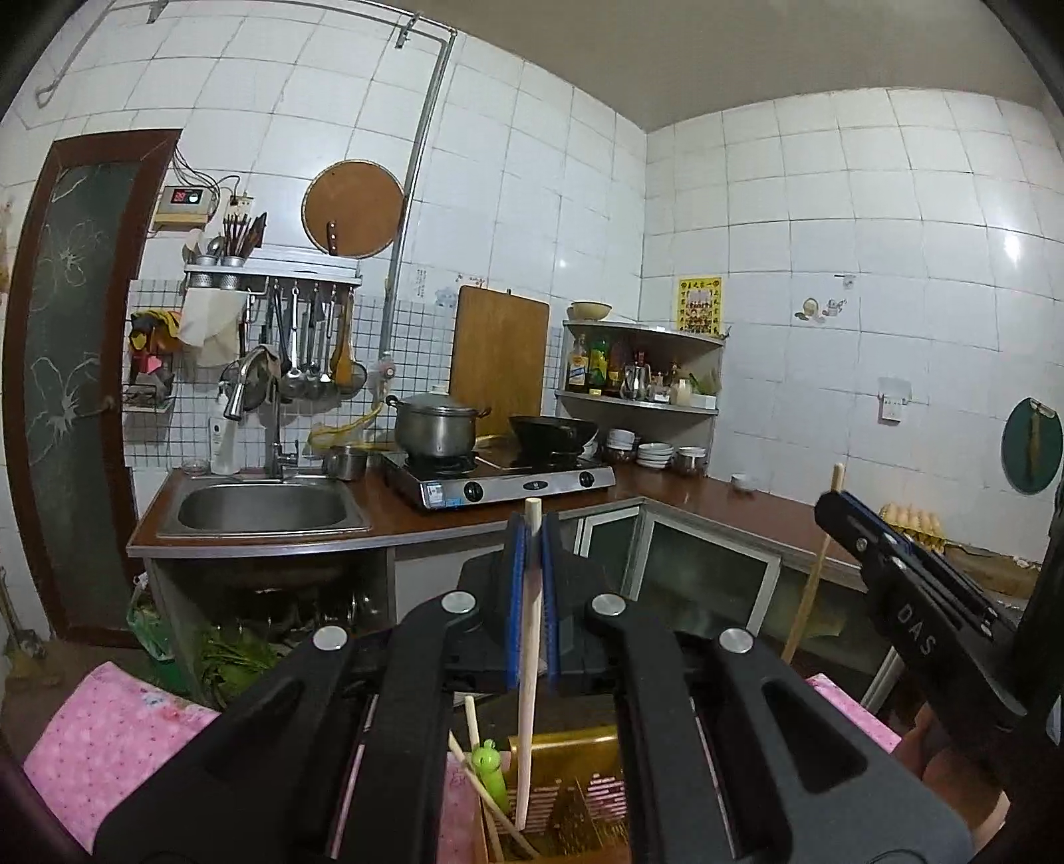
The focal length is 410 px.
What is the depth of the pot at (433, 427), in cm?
116.6
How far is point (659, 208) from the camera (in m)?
2.011
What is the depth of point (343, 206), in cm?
114.9
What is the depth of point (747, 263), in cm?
162.7
